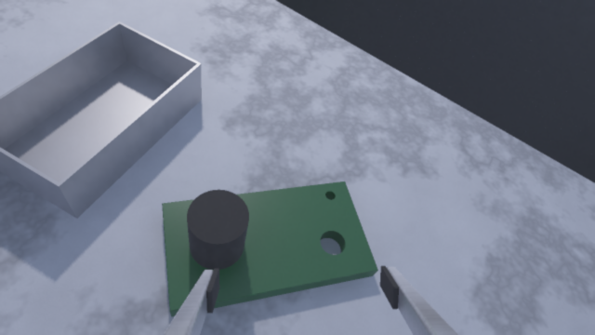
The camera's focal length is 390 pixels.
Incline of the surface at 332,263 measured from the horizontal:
0 degrees
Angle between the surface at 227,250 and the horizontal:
90 degrees
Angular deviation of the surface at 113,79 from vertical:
90 degrees
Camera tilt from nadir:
37 degrees
